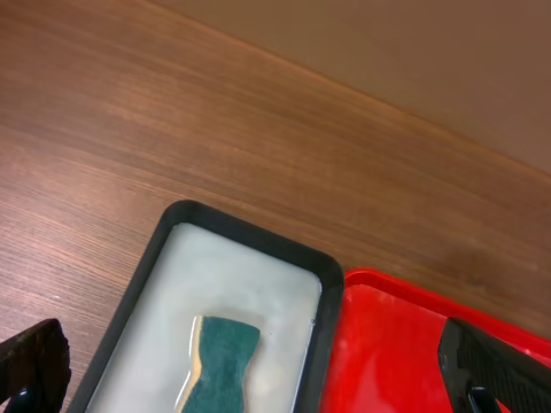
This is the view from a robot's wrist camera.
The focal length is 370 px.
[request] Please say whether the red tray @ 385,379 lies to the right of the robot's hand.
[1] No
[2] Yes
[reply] [2]
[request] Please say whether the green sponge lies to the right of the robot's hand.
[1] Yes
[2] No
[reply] [2]
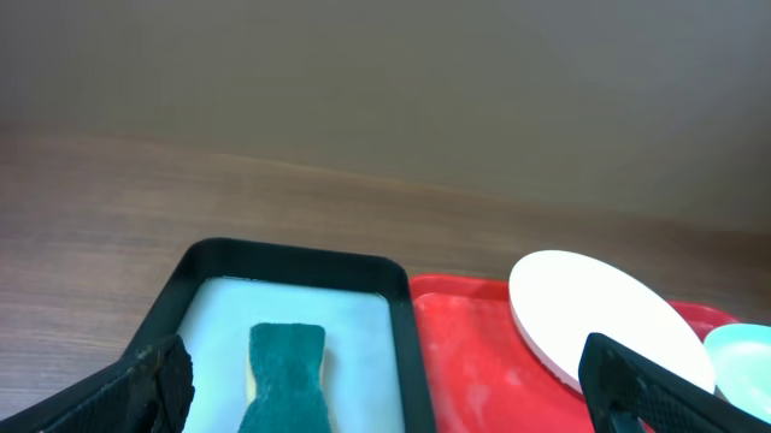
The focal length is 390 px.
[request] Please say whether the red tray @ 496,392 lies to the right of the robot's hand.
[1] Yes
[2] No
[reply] [1]
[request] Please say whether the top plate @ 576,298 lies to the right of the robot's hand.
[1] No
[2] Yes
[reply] [2]
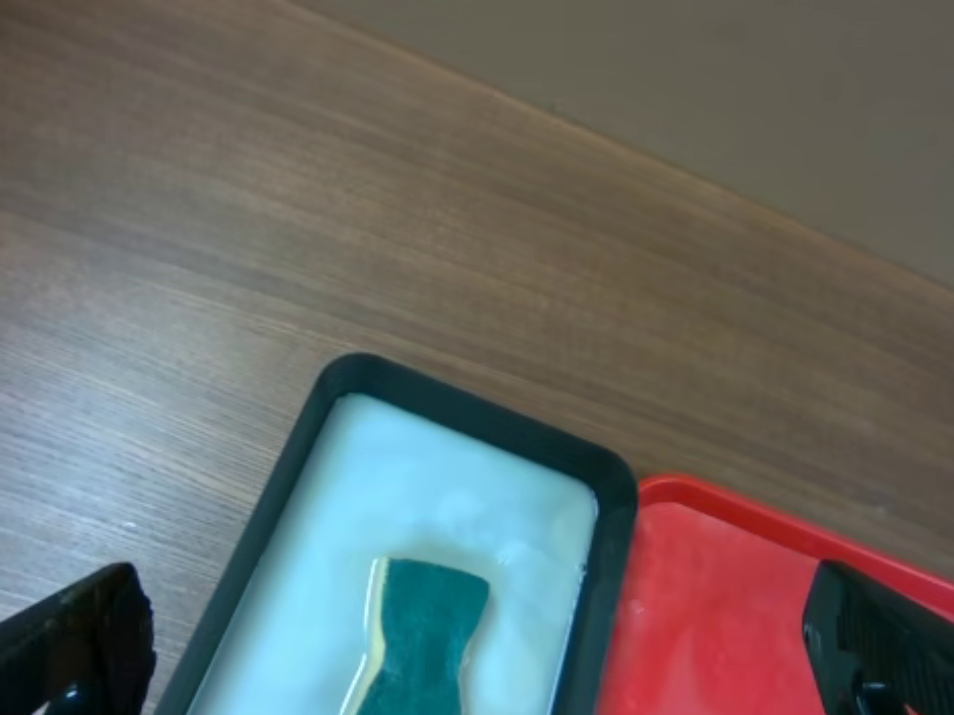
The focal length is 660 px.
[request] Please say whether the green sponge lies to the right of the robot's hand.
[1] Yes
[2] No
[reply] [2]
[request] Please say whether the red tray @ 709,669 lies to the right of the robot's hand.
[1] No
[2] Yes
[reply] [2]
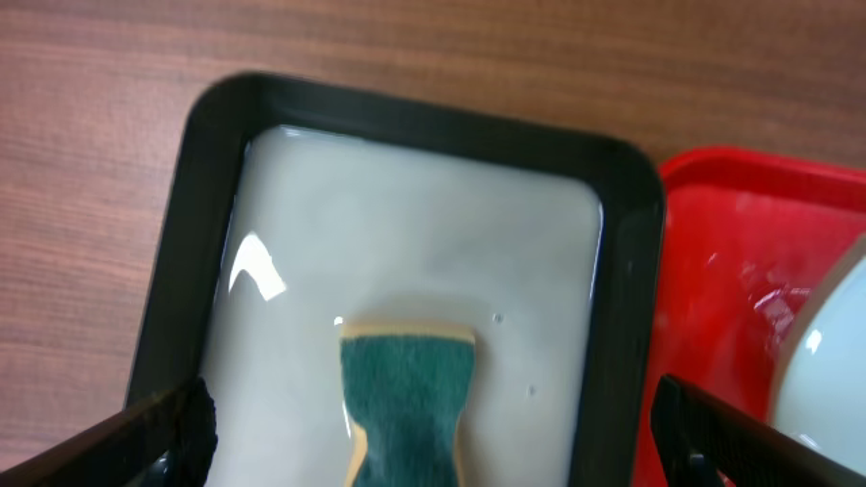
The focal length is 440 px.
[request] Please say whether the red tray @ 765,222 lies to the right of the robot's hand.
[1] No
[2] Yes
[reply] [2]
